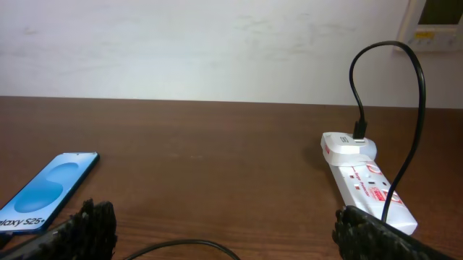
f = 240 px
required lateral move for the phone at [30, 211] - left
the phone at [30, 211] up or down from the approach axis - down
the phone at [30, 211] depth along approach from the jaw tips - 6 inches
